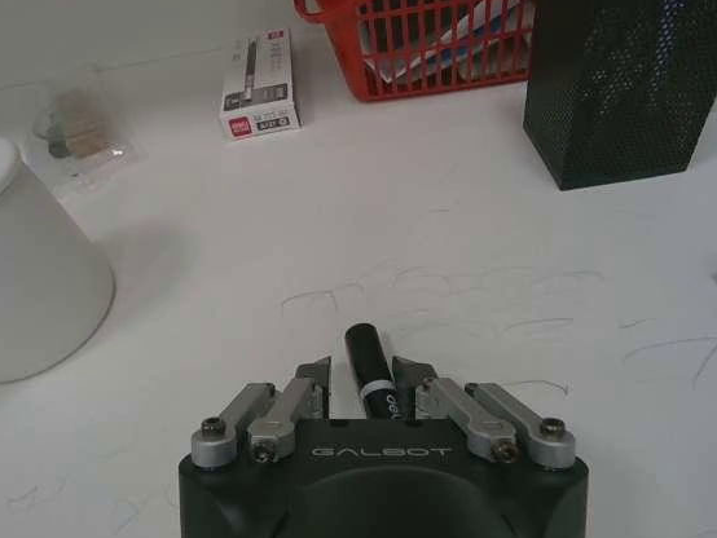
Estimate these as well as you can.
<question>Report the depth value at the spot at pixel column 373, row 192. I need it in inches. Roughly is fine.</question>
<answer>Around 13 in.</answer>
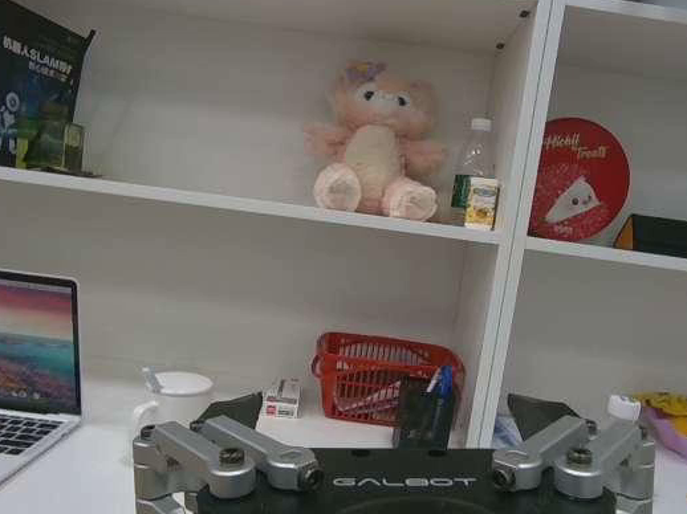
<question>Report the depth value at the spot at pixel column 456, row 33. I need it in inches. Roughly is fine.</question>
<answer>Around 35 in.</answer>
